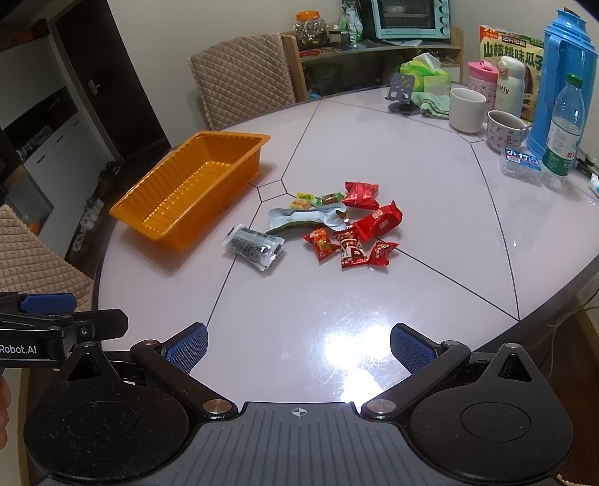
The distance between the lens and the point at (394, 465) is 3.8 centimeters.
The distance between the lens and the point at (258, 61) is 102.6 centimeters.
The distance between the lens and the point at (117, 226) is 52.3 centimeters.
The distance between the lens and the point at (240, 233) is 38.7 centimeters.
